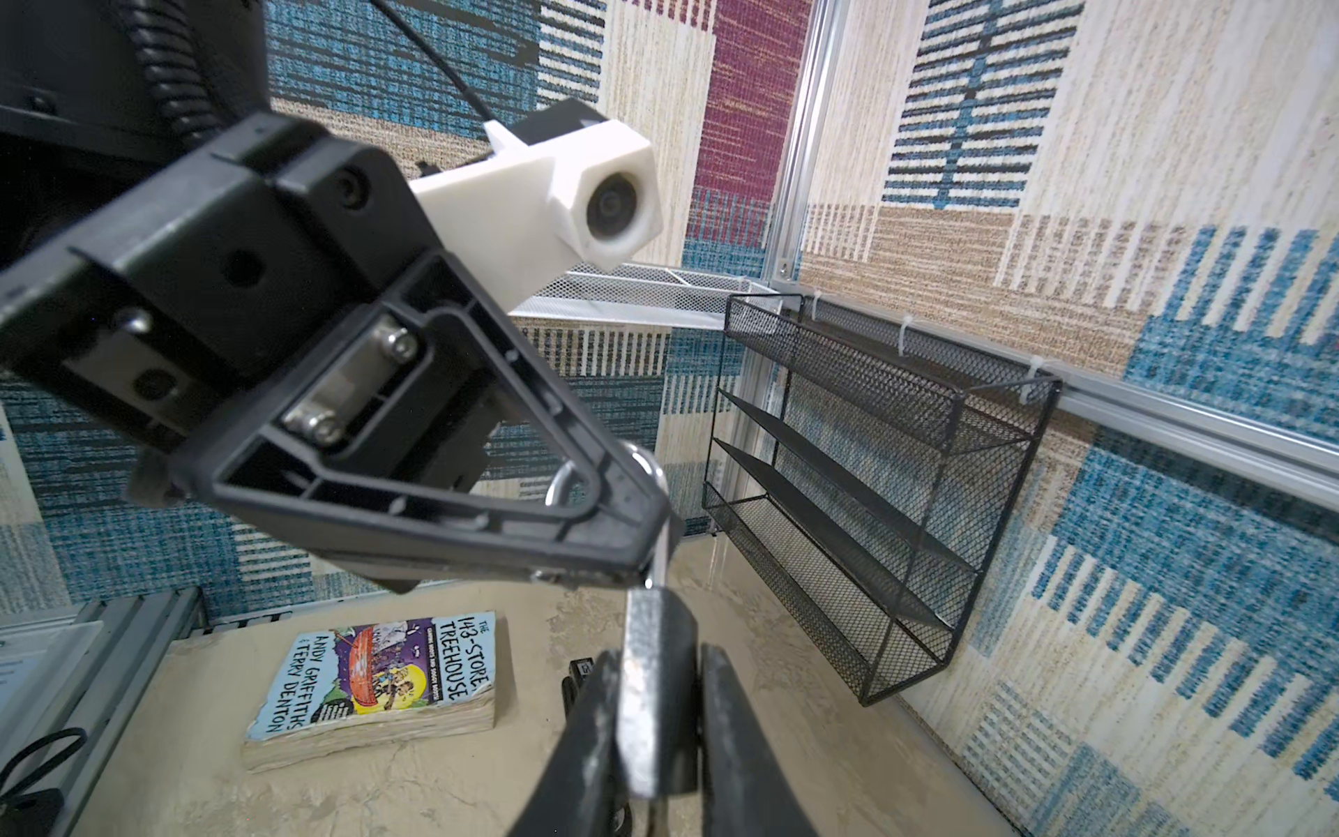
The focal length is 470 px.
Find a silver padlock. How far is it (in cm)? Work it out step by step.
Pixel: (653, 696)
Endpoints: (620, 672), (695, 671)
Span in pixels = √((695 − 620)² + (672 − 671)²) = 75 px
True span ≈ 1.3 cm
Depth = focal length × true span / span in pixels = 470 × 1.3 / 75 = 8.1 cm
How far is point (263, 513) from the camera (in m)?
0.08
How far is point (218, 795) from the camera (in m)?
0.38
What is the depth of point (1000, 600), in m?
0.47
